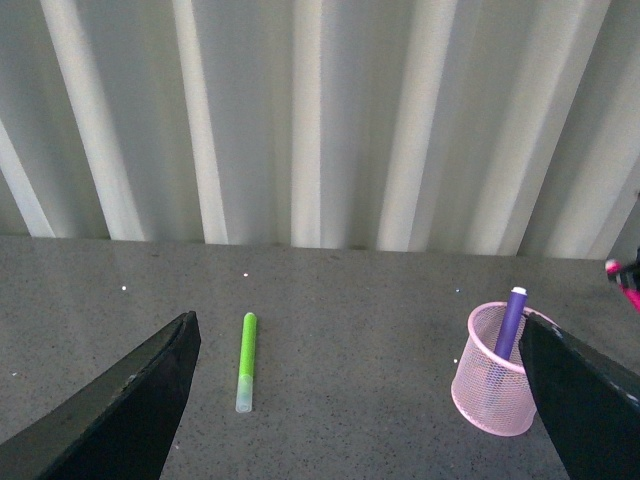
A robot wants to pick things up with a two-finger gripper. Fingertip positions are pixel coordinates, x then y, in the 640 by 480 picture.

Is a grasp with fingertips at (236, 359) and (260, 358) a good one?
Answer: Yes

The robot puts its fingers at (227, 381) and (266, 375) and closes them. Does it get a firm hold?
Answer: Yes

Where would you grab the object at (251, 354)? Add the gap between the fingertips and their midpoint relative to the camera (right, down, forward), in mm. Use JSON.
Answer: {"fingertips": [[231, 359], [265, 358]], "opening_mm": 38, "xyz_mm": [-81, 128, 451]}

